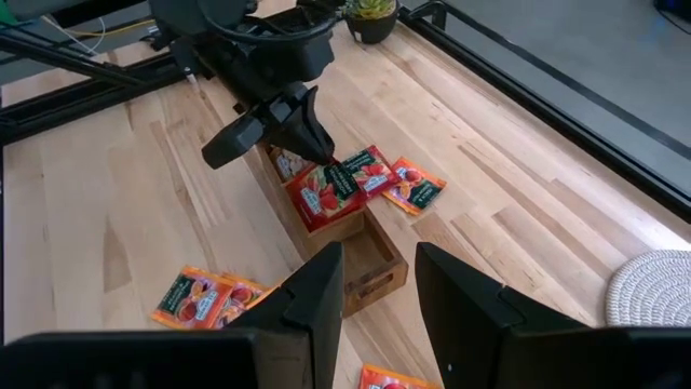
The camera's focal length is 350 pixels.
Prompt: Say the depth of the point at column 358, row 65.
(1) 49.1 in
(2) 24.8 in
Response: (2)

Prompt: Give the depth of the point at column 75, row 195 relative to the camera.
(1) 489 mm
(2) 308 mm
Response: (1)

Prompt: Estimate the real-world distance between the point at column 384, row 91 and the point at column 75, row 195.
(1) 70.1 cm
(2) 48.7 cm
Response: (2)

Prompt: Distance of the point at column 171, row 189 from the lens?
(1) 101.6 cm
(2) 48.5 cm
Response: (2)

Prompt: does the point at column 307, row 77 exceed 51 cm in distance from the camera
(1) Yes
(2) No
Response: (2)

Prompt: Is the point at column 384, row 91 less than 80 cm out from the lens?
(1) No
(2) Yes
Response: (2)

